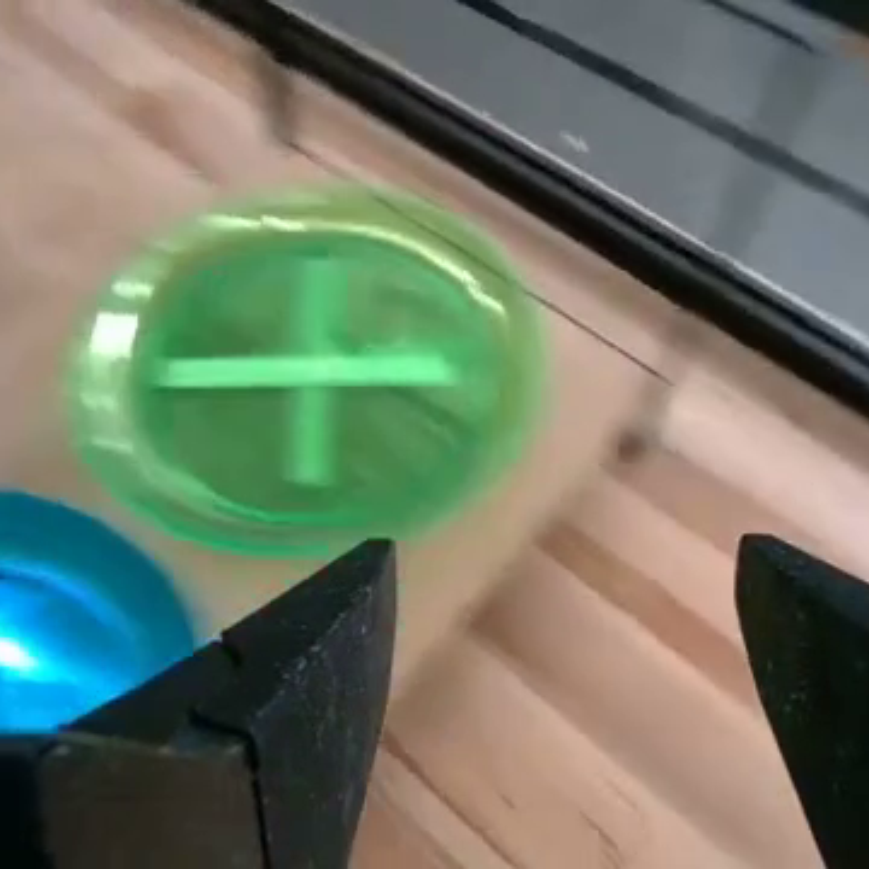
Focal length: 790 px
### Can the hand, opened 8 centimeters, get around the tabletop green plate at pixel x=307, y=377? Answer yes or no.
no

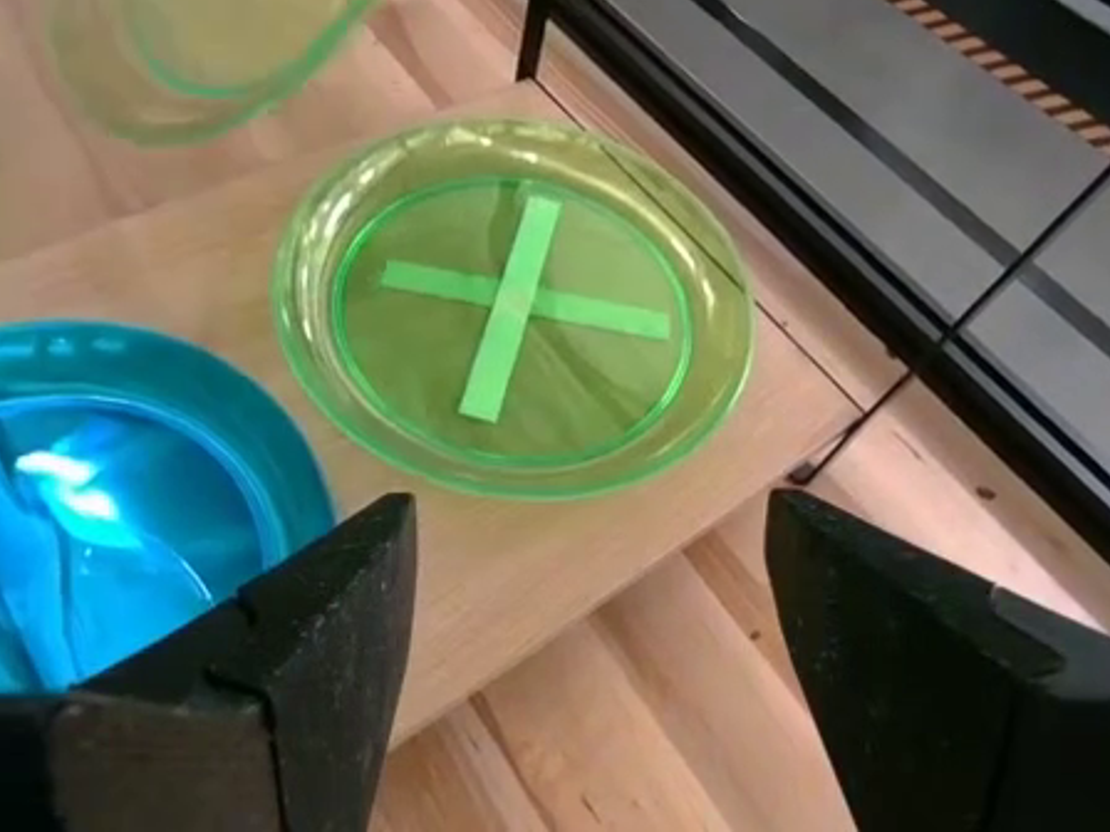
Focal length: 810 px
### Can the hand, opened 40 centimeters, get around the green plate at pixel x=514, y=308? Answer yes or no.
yes

